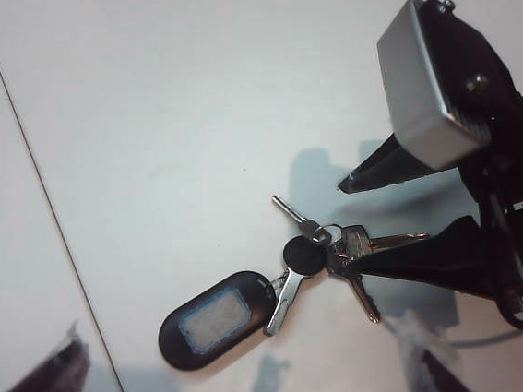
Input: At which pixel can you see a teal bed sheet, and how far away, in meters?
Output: not in view
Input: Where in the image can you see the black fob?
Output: [217, 320]
